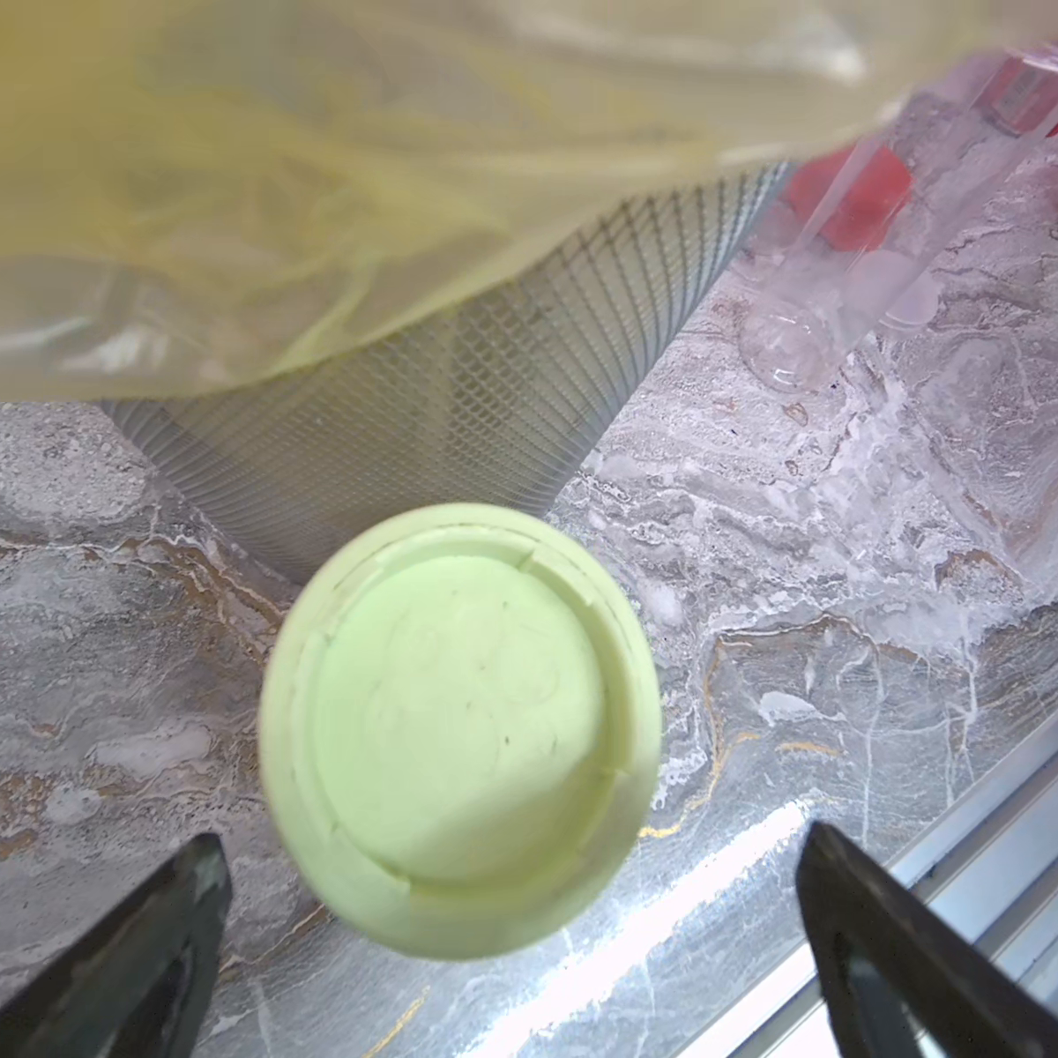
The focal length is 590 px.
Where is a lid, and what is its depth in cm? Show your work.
Location: (461, 725)
Edge pixels: (260, 731), (660, 731)
Span in the image = 660 - 260 = 400 px
Physical span ≈ 7.8 cm
Depth = focal length × physical span / span in the image = 590 × 7.8 / 400 = 11.5 cm
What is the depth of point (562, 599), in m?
0.13
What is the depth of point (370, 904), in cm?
10.4
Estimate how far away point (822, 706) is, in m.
0.28
